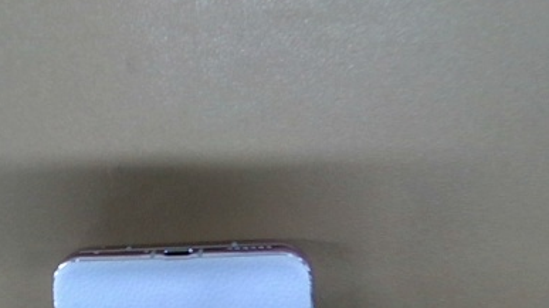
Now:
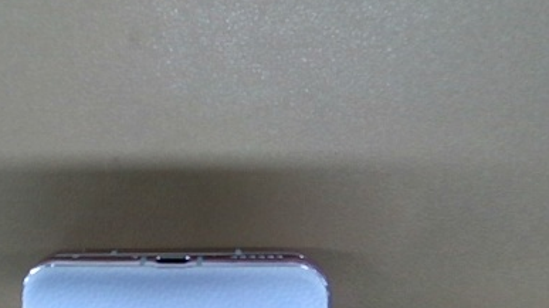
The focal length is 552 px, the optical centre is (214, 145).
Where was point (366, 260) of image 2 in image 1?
[337, 248]
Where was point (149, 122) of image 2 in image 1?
[146, 135]
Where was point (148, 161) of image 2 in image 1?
[146, 168]
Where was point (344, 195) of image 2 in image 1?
[316, 193]
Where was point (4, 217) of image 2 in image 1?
[24, 220]
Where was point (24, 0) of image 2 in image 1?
[35, 33]
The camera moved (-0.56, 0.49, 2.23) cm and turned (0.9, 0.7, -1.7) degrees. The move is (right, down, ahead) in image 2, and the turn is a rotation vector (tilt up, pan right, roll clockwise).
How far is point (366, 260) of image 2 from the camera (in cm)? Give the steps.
Match in image 1: (337, 248)
Lens distortion: small
With the camera's turn undone = (337, 248) rotated by (-0.9, -0.7, 1.7) degrees = (327, 260)
Disparity in x = 327 - 366 = -39 px
Pixels from centre = 327 - 214 = 113 px
Depth = (focal length × move right - pixels from centre × move ahead) / disparity = (552 × (-0.56) - 113 × 2.23) / (-39) = (-309.12 - 251.99) / (-39) = -561.11 / (-39) = 14.4 cm
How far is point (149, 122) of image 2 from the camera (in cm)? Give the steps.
Match in image 1: (146, 135)
Lens distortion: small
With the camera's turn undone = (146, 135) rotated by (-0.9, -0.7, 1.7) degrees = (139, 142)
Disparity in y = 142 - 122 = 20 px
Pixels from centre = 142 - 145 = -3 px
Depth = (focal length × move down - pixels from centre × move ahead) / disparity = (552 × 0.49 - (-3) × 2.23) / 20 = (270.48 - (-6.69)) / 20 = 277.17 / 20 = 13.9 cm
